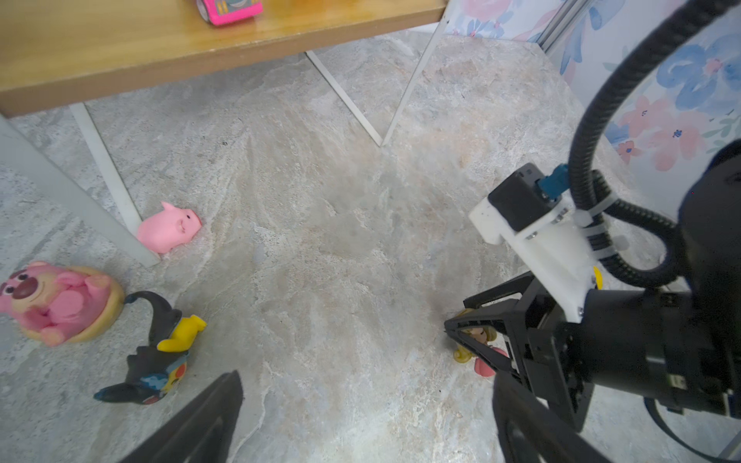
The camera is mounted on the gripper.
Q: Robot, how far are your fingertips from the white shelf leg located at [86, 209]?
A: 7.2 in
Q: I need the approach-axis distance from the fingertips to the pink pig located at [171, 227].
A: 5.7 in
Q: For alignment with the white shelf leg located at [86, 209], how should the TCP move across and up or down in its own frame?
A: left: 6.3 in, then up: 1.3 in
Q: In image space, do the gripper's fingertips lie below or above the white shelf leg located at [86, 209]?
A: below
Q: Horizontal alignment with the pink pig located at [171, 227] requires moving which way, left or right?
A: left
